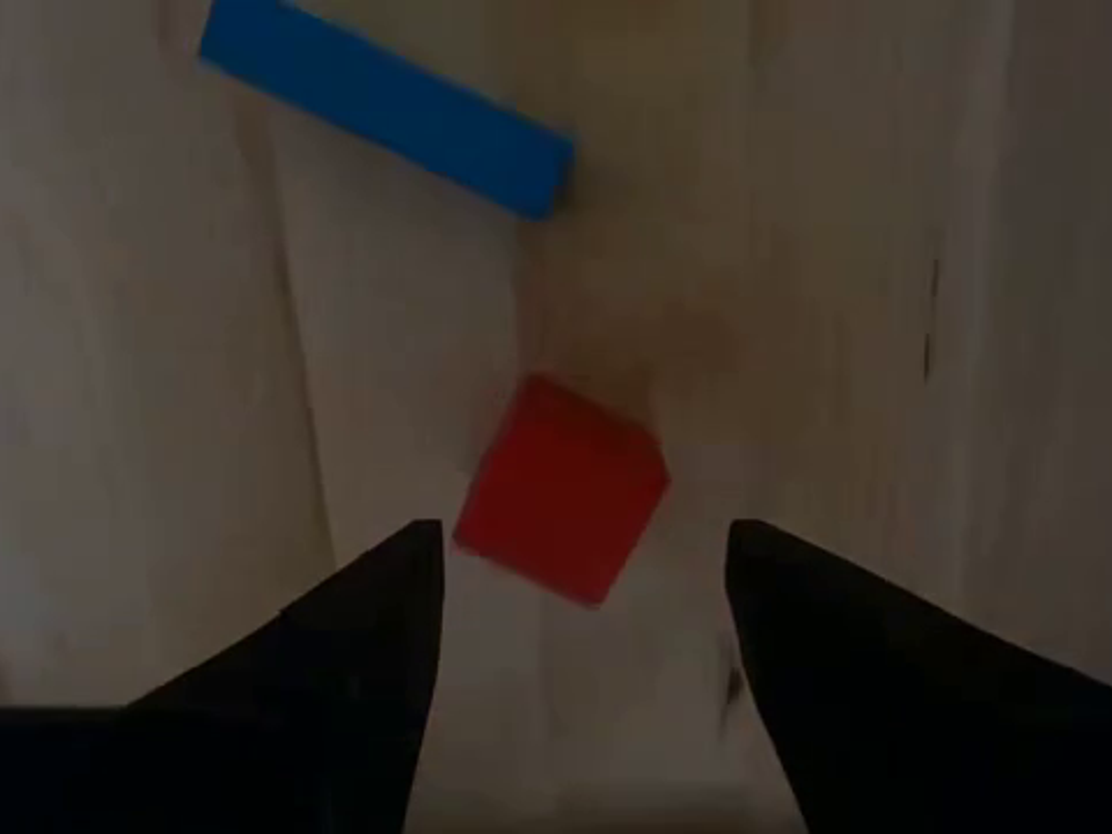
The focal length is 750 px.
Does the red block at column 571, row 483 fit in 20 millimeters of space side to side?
No
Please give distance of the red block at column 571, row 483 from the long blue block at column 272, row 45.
About 87 millimeters
